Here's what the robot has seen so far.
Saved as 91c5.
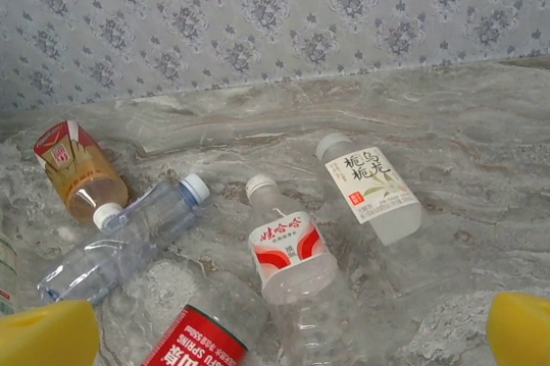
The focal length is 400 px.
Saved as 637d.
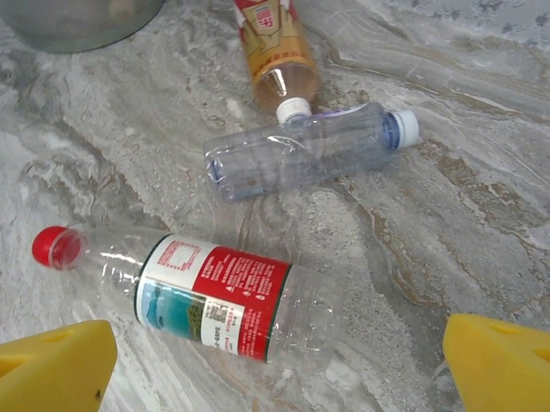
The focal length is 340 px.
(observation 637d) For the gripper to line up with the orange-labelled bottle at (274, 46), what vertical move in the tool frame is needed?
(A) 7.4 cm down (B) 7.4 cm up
B
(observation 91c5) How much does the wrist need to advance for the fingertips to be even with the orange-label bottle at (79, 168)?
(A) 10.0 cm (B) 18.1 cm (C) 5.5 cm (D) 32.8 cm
D
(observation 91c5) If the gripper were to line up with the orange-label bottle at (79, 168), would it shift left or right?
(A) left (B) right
A
